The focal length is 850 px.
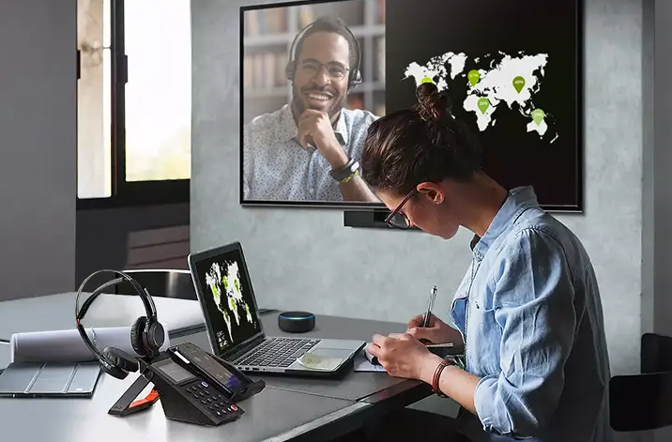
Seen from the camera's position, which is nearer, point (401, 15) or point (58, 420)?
point (58, 420)

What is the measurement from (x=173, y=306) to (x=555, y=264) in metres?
1.51

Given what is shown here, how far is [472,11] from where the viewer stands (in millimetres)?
3258

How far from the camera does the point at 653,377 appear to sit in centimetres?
172

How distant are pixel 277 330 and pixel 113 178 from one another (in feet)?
10.1

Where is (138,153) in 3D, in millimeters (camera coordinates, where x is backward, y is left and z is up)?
(-5363, 1252, 428)

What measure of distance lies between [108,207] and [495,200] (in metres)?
3.78

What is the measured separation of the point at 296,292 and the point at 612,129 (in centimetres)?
154

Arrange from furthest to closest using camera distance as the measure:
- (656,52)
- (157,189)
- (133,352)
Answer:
1. (157,189)
2. (656,52)
3. (133,352)

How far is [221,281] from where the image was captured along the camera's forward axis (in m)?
2.08

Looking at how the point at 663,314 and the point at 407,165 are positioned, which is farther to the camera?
the point at 663,314

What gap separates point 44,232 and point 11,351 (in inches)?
102

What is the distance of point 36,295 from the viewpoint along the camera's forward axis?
4.35 m

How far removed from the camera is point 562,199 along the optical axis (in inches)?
123

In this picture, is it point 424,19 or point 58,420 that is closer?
point 58,420

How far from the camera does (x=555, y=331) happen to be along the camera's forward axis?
1563mm

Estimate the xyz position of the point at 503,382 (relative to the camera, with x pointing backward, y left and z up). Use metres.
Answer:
(-1.58, -0.31, -0.30)

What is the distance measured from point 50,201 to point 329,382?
2980 millimetres

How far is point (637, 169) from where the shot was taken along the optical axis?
9.71 feet

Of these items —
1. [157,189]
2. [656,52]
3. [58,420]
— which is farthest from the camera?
[157,189]

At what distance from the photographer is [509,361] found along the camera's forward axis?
158 cm

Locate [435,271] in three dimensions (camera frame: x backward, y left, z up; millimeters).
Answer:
(-3425, -400, -205)

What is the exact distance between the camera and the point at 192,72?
4088 mm
